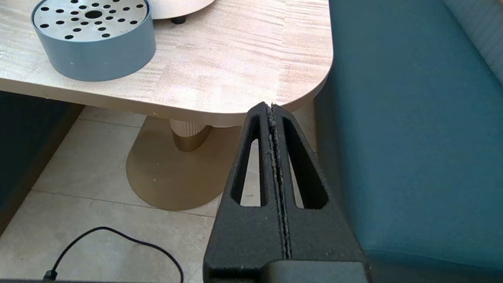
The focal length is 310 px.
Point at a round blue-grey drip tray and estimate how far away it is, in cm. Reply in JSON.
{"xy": [92, 21], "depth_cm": 31.6}
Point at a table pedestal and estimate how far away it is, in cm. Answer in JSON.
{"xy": [176, 178], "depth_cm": 109.3}
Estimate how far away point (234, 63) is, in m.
0.369
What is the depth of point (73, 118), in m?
1.180
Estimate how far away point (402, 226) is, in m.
0.576
